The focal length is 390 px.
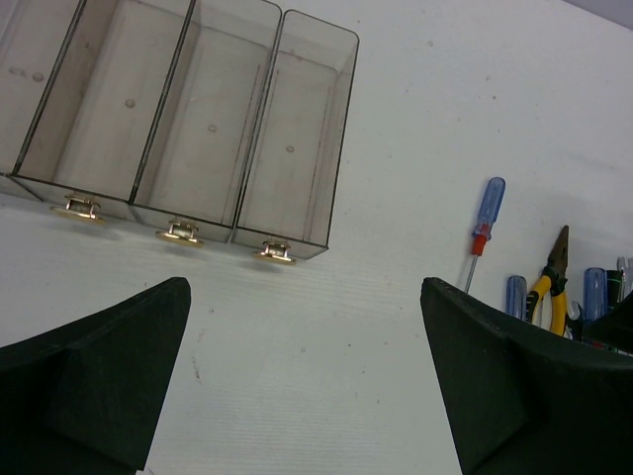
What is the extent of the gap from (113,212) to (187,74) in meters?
0.159

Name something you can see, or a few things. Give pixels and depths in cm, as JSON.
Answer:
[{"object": "bins", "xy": [337, 139], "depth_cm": 37.1}]

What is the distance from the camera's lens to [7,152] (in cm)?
32.0

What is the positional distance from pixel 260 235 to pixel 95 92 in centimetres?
20.8

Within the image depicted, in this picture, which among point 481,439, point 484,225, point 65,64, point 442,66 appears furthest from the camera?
point 442,66

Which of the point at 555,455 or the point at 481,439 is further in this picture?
the point at 481,439

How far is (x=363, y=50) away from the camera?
0.447m

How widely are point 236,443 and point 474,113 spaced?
1.472 feet

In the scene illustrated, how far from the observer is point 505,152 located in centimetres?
47.7

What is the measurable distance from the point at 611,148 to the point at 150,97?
59.4 centimetres

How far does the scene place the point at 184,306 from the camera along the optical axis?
0.477 ft

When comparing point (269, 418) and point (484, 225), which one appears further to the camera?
point (484, 225)

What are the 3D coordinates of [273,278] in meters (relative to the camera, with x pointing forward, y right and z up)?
(0.367, -0.043, -0.034)

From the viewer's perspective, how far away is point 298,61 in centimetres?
41.9

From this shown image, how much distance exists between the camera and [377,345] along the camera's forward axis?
1.254 ft

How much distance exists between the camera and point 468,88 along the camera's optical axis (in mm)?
480

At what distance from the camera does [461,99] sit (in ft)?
1.555

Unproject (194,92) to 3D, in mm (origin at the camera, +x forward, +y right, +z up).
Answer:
(379, -123, 148)
